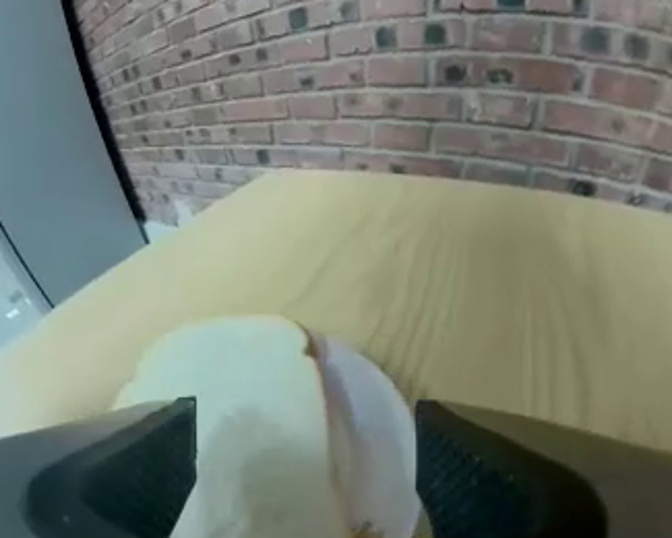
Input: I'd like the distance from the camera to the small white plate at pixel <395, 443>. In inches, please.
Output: 5.1 in
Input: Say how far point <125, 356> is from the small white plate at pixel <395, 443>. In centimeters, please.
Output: 19.2 cm
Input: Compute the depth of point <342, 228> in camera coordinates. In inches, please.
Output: 12.6 in
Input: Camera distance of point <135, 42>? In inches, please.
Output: 29.2 in
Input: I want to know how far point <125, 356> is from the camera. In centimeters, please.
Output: 19.4 cm
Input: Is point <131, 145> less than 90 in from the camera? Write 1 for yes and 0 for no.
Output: 1
